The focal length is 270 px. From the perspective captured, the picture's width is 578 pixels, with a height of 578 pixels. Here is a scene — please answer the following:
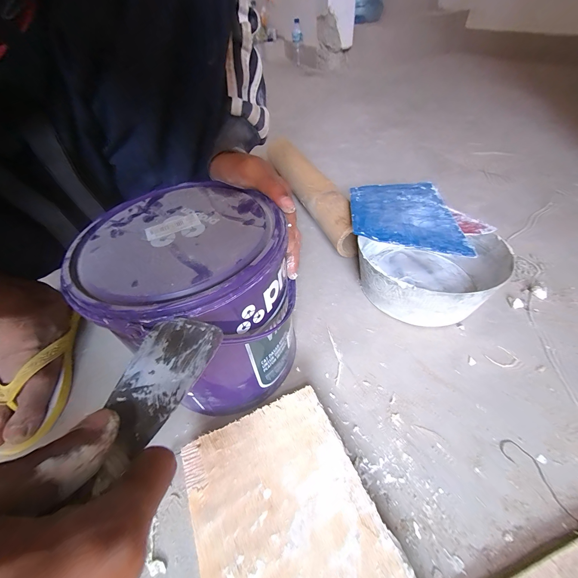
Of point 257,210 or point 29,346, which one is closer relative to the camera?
point 257,210

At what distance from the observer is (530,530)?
225 mm

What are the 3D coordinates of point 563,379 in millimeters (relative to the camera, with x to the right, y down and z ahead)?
(309, 102, 303)

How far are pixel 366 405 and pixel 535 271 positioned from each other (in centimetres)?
34.9

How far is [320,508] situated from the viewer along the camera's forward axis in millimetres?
223

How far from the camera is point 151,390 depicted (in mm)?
136

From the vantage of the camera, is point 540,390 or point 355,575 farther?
point 540,390

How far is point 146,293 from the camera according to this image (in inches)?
6.97

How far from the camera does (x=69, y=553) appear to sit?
66mm

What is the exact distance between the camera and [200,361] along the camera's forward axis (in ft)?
0.483

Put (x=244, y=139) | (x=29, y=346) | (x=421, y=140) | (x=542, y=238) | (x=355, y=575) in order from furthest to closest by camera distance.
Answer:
(x=421, y=140), (x=542, y=238), (x=29, y=346), (x=244, y=139), (x=355, y=575)

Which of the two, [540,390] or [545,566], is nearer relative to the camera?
[545,566]

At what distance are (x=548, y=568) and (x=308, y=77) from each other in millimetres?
2123

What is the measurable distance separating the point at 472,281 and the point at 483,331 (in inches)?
3.52

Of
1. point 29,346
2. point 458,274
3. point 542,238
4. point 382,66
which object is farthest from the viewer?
point 382,66

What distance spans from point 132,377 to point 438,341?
13.48 inches

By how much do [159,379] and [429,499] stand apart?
26.3 cm

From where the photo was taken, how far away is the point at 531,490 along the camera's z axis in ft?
0.794

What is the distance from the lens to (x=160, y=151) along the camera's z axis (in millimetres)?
292

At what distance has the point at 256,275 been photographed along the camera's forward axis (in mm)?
186

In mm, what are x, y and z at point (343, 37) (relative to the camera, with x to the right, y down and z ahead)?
(290, -1342, 1427)

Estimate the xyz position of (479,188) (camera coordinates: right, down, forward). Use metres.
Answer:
(0.432, -0.228, 0.607)

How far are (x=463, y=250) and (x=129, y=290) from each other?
365 millimetres
